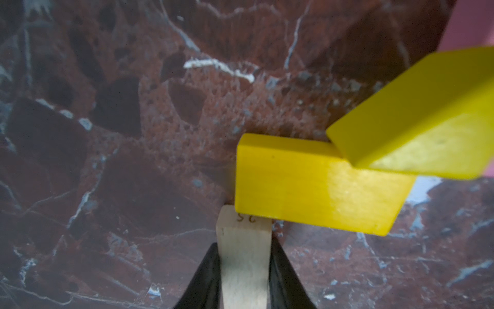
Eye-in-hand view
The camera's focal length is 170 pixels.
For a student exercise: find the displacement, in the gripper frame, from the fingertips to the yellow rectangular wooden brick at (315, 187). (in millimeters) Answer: Right by 25 millimetres, up by 50 millimetres, back by 12 millimetres.
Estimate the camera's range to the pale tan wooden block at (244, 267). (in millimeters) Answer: 85 millimetres.
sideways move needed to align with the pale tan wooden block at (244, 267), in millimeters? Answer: Left by 1 millimetre.
